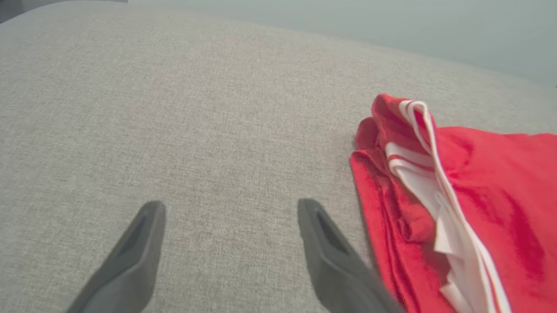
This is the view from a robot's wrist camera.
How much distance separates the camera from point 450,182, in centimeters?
~19.3 centimeters.
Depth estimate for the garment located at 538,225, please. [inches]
~7.0 inches.
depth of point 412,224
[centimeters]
~17.7 centimeters.
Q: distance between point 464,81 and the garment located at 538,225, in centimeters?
~24.6 centimeters.
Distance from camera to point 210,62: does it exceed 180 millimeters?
Yes.
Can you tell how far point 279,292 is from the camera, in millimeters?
~152 millimeters.
